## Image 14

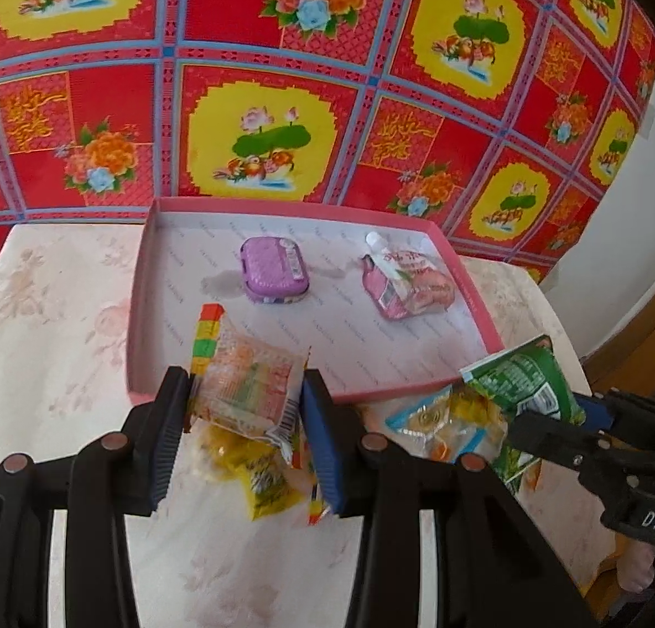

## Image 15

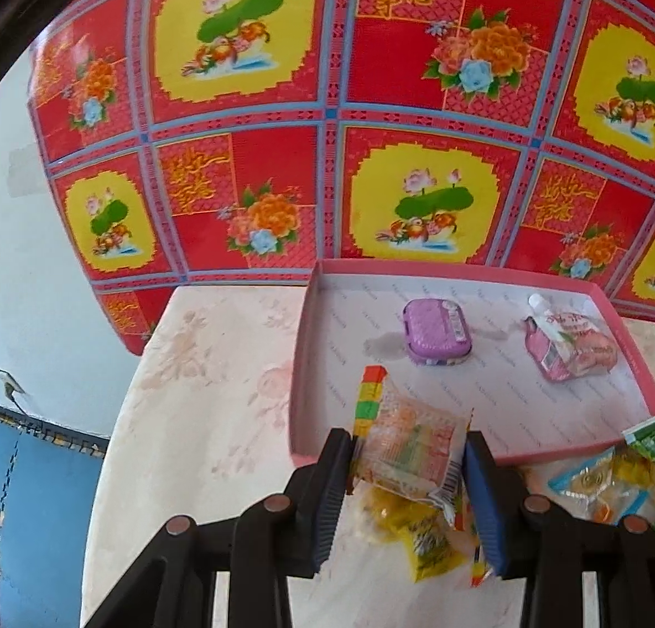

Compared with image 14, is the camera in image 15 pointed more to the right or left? left
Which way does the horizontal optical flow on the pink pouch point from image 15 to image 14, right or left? left
